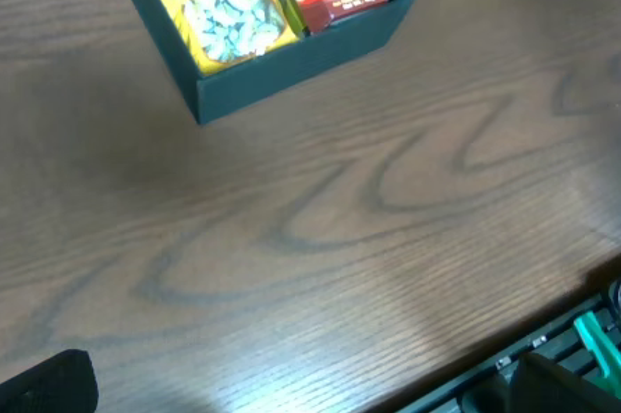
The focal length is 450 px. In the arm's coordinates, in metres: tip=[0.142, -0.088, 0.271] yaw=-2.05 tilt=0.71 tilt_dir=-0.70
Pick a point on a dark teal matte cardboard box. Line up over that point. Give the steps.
Dark teal matte cardboard box: pixel (226, 91)
Going straight down, the gripper lands at: (230, 337)
Error right in the image ≈ -0.013 m
Error up in the image ≈ 0.194 m
Image right, in the arm's axes = (cos(yaw), sin(yaw)) = (cos(-2.05), sin(-2.05)) = (-0.461, -0.887)
Image up, in the arm's axes = (-sin(yaw), cos(yaw)) = (0.887, -0.461)
Move = error right · image right + error up · image up = -0.013 · (-0.461, -0.887) + 0.194 · (0.887, -0.461) = (0.178, -0.078) m
New position = tip + move = (0.142, -0.088) + (0.178, -0.078) = (0.320, -0.166) m
Distance to move = √(0.178² + (-0.078)²) = 0.194 m
Lined up before moving (within 0.02 m)? 0.194 ≥ 0.02, so no
